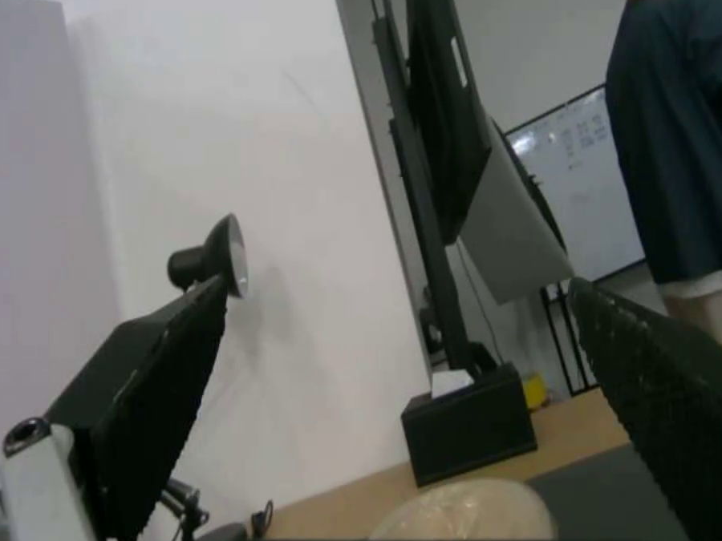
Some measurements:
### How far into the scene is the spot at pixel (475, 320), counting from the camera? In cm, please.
~282.5 centimetres.

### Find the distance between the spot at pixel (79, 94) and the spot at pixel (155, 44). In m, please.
~0.245 metres.

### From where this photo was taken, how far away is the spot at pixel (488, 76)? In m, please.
~2.852 metres.

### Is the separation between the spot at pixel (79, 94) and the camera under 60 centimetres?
Nope.

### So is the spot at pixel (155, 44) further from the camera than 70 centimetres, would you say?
Yep.

